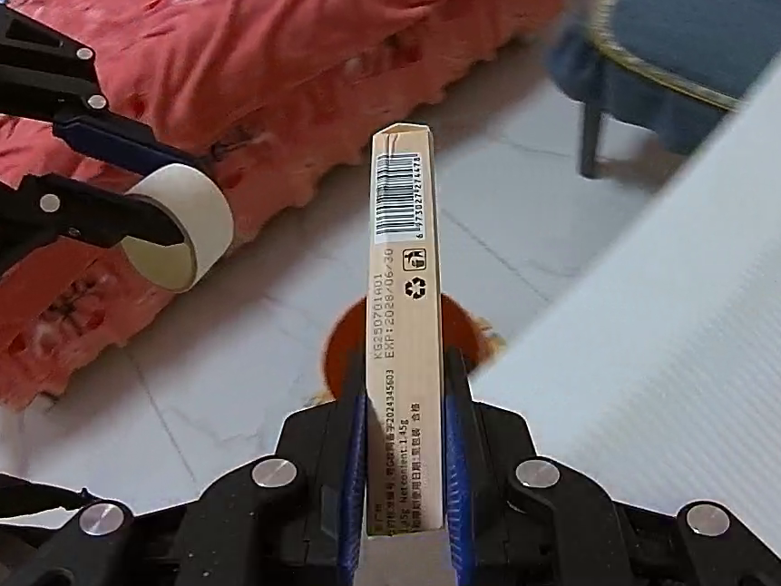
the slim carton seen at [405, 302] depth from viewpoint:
11.6 centimeters.
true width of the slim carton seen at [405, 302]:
1.6 centimeters.
